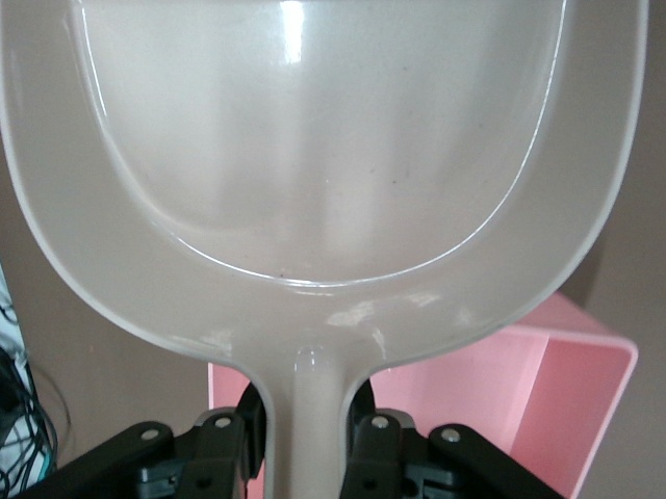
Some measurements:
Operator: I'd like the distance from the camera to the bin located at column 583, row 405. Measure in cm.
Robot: 32
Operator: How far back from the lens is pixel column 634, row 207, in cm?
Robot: 35
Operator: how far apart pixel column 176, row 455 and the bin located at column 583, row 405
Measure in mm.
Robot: 329
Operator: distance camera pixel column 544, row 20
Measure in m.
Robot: 0.18
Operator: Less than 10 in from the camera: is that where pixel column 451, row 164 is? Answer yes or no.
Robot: yes
